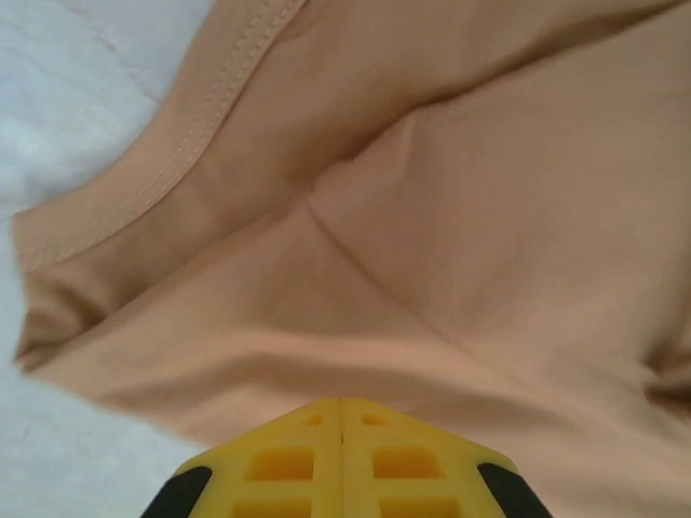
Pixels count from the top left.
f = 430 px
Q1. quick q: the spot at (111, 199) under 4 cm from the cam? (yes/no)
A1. no

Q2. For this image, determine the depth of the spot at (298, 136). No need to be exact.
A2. 9 cm

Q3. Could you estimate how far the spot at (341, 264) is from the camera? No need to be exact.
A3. 11 cm

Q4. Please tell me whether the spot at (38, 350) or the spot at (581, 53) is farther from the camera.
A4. the spot at (38, 350)

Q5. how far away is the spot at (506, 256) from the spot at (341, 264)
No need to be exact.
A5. 4 cm

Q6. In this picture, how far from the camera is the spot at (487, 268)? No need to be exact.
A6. 10 cm

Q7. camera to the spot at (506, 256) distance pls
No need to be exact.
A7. 10 cm

